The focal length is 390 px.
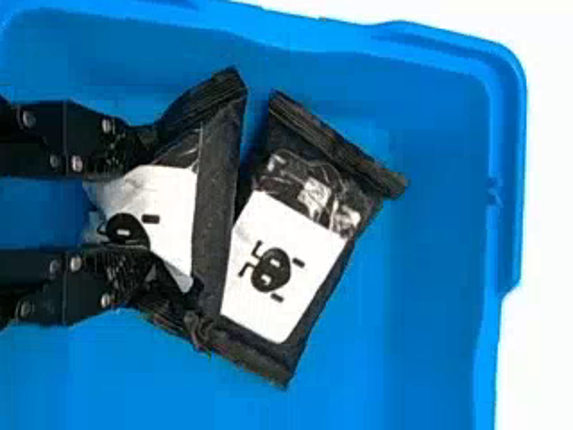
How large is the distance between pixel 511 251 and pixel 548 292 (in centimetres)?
15.0

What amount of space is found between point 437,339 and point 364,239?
7.1 centimetres

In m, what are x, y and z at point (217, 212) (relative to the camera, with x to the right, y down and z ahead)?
(-0.032, -0.001, 0.181)

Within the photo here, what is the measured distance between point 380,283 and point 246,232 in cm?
10.3

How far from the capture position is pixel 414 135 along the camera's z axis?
0.236 meters

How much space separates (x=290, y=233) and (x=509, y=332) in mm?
200

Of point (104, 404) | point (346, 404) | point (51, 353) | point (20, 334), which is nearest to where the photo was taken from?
point (20, 334)

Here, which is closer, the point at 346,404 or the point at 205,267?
the point at 205,267

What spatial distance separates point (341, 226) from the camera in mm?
210

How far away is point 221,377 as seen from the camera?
0.223m

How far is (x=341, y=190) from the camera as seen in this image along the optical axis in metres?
0.210

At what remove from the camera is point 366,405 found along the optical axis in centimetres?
25.0

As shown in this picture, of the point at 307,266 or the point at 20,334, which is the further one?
the point at 307,266

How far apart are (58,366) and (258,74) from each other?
0.175 meters

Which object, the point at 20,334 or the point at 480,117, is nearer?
the point at 20,334

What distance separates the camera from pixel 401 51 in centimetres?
17.7

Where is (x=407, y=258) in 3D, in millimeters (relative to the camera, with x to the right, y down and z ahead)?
(74, 27, 240)

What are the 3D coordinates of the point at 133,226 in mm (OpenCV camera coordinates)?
(-64, 5, 160)

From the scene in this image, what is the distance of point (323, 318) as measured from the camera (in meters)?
0.243

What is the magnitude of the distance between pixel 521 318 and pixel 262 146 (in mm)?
238

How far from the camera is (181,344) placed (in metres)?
0.215

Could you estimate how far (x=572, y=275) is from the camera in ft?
1.003

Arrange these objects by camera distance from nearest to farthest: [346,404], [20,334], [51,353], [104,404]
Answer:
[20,334] → [51,353] → [104,404] → [346,404]
